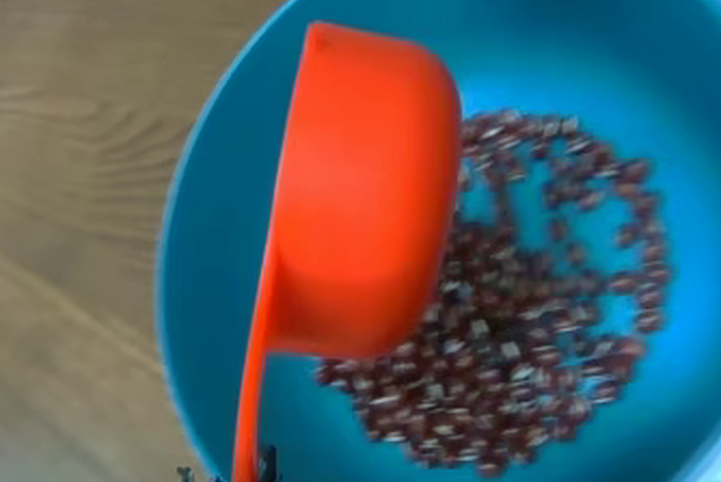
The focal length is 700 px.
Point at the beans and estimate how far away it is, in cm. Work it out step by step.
Position in the image: (523, 349)
Edges: (421, 464), (609, 144)
Span in pixels = √((609 − 421)² + (464 − 144)²) = 371 px
Physical span ≈ 11.0 cm
Depth = focal length × physical span ÷ span in pixels = 700 × 11.0 ÷ 371 = 20.8 cm
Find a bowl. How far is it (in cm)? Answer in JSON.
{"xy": [698, 76], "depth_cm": 15.8}
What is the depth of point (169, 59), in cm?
41.7
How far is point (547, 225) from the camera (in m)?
0.209
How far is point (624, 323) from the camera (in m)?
0.191
